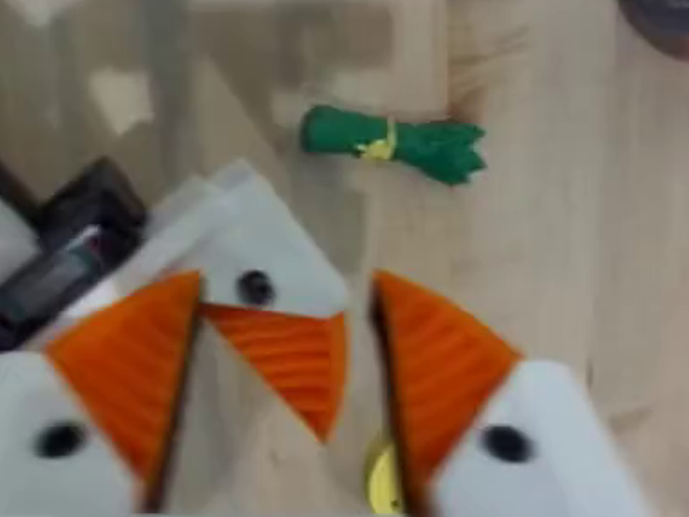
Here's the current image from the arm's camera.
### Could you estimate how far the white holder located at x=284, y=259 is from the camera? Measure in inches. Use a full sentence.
The white holder located at x=284, y=259 appears at a camera distance of 7.8 inches.

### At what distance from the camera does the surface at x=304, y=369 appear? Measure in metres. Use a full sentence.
The distance from the camera to the surface at x=304, y=369 is 0.222 metres.

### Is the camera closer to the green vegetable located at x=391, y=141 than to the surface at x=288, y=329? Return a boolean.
False

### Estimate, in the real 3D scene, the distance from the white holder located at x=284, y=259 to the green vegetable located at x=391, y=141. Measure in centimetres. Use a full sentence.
The distance from the white holder located at x=284, y=259 to the green vegetable located at x=391, y=141 is 17.4 centimetres.

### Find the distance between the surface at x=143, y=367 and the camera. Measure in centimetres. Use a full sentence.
The distance between the lens and the surface at x=143, y=367 is 16.4 centimetres.

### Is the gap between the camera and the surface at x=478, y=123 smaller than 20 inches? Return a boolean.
True

